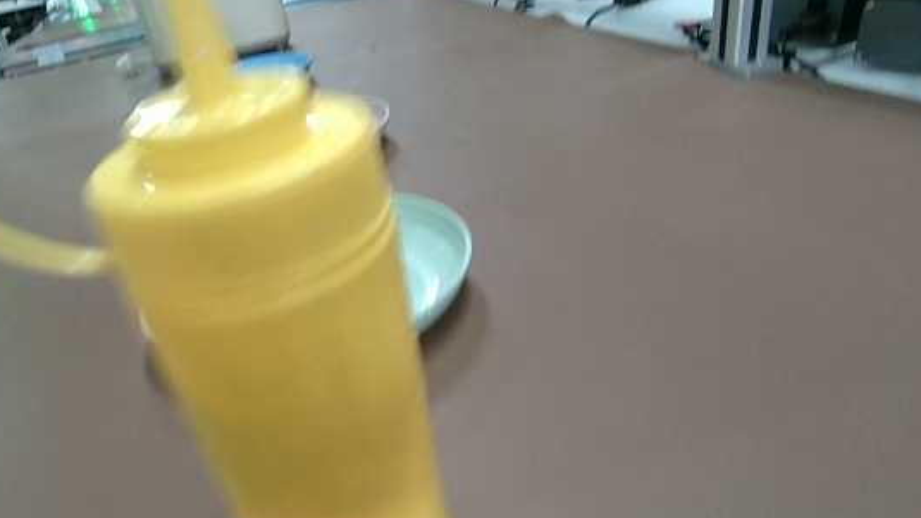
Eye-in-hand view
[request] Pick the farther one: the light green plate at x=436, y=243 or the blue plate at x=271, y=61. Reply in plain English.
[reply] I'd go with the blue plate.
